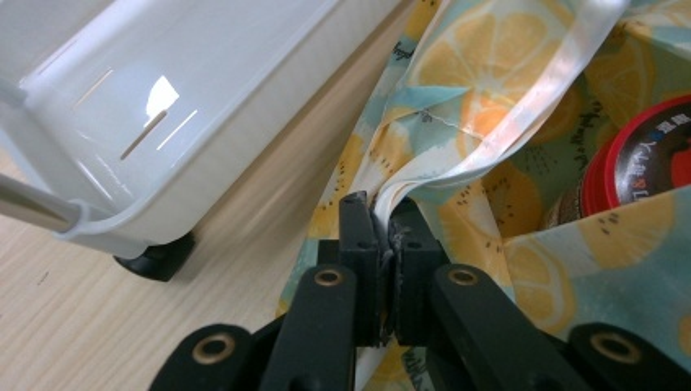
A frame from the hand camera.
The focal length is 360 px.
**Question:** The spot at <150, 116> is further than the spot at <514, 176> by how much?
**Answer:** about 0.034 meters

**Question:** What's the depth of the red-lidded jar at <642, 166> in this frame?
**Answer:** about 0.101 meters

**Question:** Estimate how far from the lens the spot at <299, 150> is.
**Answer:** about 0.218 meters

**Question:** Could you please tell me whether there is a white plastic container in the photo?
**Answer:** Yes, there is.

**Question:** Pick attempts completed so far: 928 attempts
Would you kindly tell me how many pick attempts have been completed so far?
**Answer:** 928 attempts

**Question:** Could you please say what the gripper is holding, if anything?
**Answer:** A whitish fabric strap

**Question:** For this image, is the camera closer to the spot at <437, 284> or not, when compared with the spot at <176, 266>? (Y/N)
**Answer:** Y

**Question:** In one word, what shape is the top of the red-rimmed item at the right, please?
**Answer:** Round

